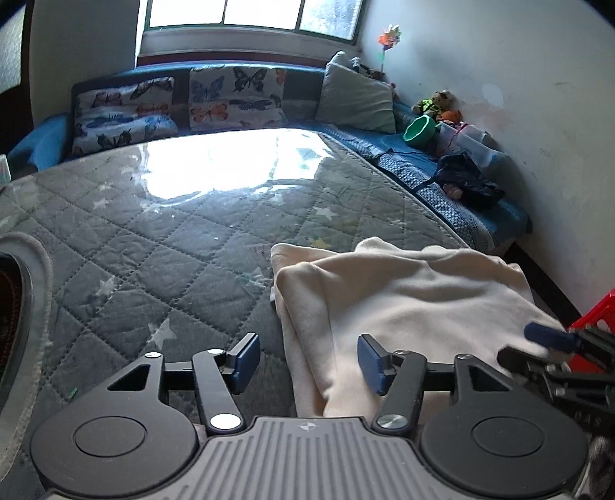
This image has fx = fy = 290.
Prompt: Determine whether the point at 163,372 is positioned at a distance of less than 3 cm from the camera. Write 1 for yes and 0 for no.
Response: 0

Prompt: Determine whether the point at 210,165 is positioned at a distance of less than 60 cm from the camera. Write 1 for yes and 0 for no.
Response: 1

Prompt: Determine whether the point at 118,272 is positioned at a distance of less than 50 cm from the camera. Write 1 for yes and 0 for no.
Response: 1

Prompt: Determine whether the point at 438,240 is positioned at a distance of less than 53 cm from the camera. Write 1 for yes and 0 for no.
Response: 1

